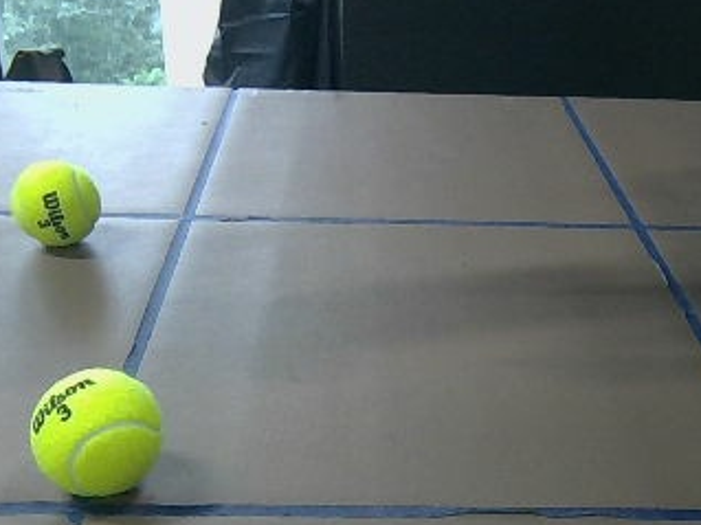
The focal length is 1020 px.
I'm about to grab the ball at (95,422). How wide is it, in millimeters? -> 65 millimeters
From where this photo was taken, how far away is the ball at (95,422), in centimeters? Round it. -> 52 centimeters
